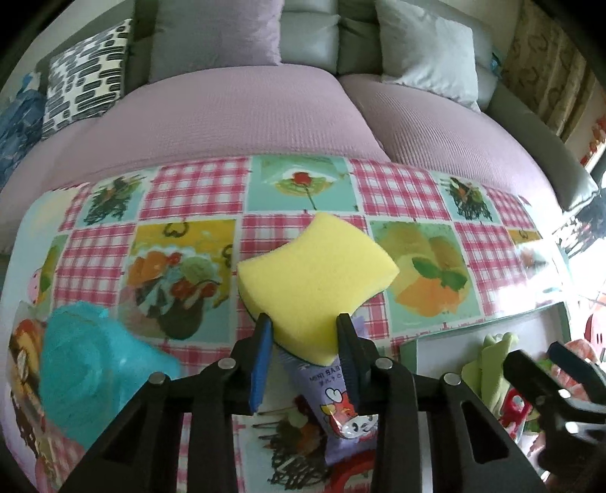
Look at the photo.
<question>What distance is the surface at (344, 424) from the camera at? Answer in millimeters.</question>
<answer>I'd say 119mm.</answer>
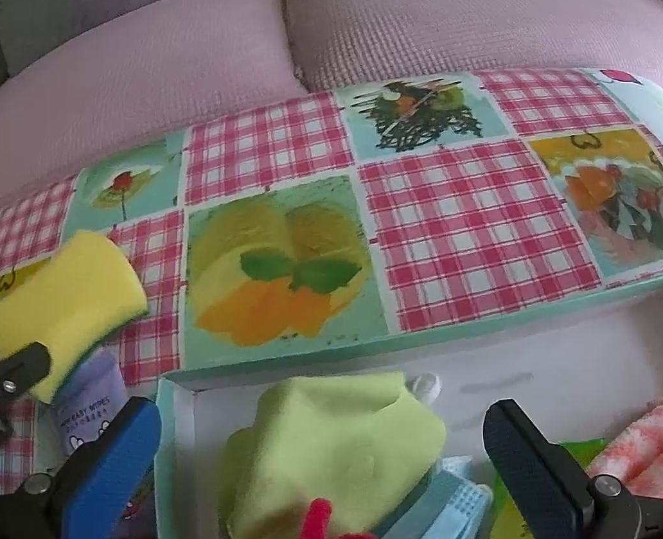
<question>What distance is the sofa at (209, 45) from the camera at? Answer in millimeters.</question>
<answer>I'd say 416mm.</answer>
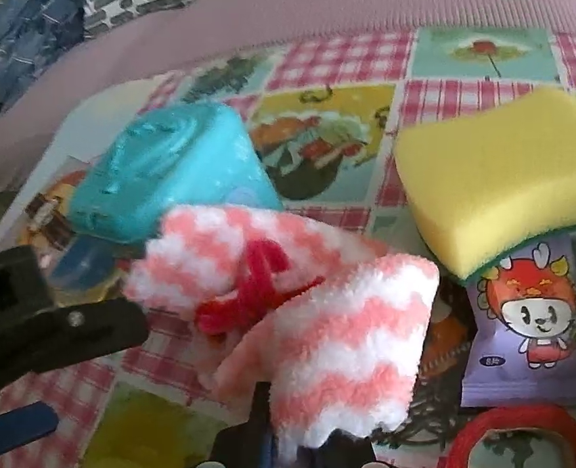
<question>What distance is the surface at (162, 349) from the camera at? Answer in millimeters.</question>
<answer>I'd say 211mm.</answer>
